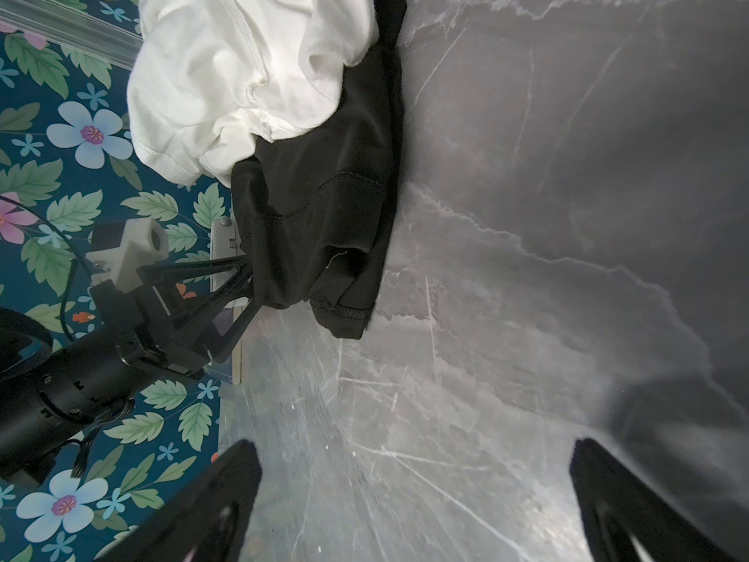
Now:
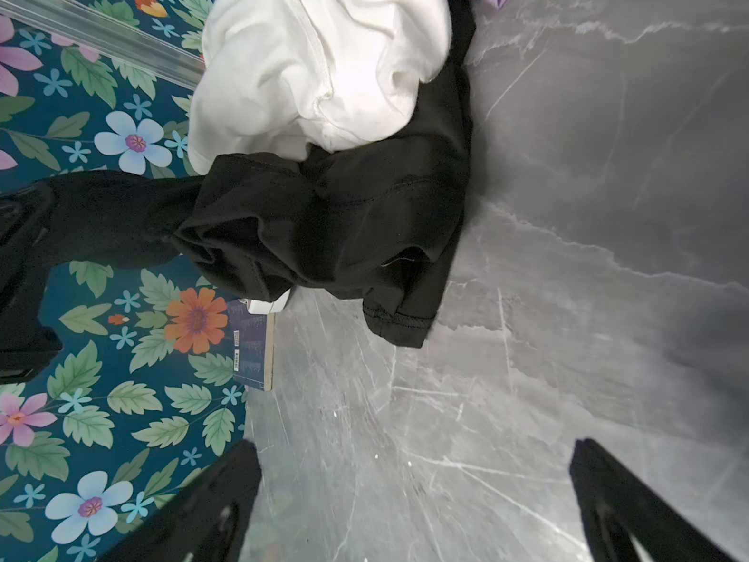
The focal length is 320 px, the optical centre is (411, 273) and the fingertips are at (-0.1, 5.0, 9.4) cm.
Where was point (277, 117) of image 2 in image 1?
[217, 106]
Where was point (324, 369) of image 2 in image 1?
[283, 361]
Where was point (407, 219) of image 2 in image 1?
[336, 212]
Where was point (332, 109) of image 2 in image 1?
[268, 96]
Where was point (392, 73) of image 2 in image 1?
[309, 56]
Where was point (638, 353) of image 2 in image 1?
[540, 339]
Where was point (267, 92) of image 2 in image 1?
[200, 79]
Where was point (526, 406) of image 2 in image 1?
[449, 395]
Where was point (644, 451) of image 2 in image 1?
[544, 438]
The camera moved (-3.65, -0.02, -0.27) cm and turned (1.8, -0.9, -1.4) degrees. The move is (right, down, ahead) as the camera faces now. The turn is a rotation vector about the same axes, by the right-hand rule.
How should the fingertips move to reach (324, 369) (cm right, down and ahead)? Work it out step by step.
Same point in image 1: (283, 361)
Lens distortion: small
Corrected for the turn = (283, 361) rotated by (-1.8, 0.9, 1.4) degrees = (285, 368)
Disparity in x = 285 - 324 = -39 px
Pixels from centre = 285 - 411 = -126 px
Depth = (focal length · move right - pixels from centre · move ahead) / disparity = (320 · (-3.65) - (-126) · (-0.27)) / (-39) = (-1168 - 34.02) / (-39) = -1202.02 / (-39) = 30.8 cm
Right of the camera ≈ -8.4 cm
Down from the camera ≈ 8.7 cm
From the fingertips = (right, down, depth) - fingertips = (-8.4, 8.7, 30.8) - (-0.1, 5.0, 9.4) = (-8.3, 3.7, 21.4) cm
If I closed now, would that point be between the fingertips? no
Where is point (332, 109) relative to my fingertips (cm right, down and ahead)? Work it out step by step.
Same point in image 1: (268, 96)
Lens distortion: small
Corrected for the turn = (268, 96) rotated by (-1.8, 0.9, 1.4) degrees = (280, 107)
Disparity in x = 280 - 332 = -52 px
Pixels from centre = 280 - 411 = -131 px
Depth = (focal length · move right - pixels from centre · move ahead) / disparity = (320 · (-3.65) - (-131) · (-0.27)) / (-52) = (-1168 - 35.37) / (-52) = -1203.37 / (-52) = 23.1 cm
Right of the camera ≈ -5.8 cm
Down from the camera ≈ -11.2 cm
From the fingertips = (right, down, depth) - fingertips = (-5.8, -11.2, 23.1) - (-0.1, 5.0, 9.4) = (-5.7, -16.2, 13.7) cm
If I closed now, would that point be between the fingertips? no
